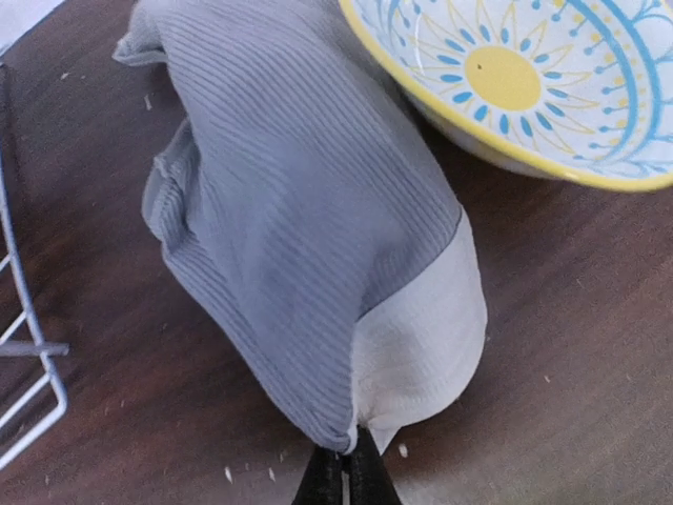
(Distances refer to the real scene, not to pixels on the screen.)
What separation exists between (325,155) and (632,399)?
0.146 meters

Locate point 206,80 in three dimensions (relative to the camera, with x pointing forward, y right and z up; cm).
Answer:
(8.1, -3.5, 4.4)

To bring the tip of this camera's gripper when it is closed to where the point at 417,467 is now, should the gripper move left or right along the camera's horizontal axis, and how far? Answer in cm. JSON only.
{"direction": "right", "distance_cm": 2.4}

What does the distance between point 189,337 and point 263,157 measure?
0.235 ft

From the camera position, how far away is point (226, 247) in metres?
0.090

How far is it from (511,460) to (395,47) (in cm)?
14.4

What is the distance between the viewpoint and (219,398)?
0.112 meters

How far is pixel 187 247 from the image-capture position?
10.0cm

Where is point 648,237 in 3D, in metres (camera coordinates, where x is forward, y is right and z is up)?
(0.111, 0.128, 0.005)

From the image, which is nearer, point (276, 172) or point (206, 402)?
point (276, 172)

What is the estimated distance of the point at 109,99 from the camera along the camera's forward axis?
5.43 inches

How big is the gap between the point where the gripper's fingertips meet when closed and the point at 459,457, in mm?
43

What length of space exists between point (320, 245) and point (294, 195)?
0.013 m

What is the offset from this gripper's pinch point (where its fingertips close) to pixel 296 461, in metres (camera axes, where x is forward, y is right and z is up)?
(0.014, -0.017, -0.017)

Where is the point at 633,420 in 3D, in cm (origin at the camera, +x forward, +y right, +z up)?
(9.9, 11.7, -6.8)

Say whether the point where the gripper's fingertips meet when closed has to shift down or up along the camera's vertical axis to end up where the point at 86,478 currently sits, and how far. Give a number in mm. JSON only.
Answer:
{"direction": "down", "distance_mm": 46}

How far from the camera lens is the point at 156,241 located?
123 millimetres

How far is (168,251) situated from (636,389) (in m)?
0.179

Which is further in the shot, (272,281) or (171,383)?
(171,383)

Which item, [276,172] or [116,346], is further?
[116,346]

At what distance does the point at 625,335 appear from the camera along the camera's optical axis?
105 millimetres

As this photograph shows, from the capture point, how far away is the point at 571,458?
0.324 ft

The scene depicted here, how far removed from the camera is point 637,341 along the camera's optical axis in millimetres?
104

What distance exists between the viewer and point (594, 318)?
108 mm

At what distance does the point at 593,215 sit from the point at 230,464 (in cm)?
16.3
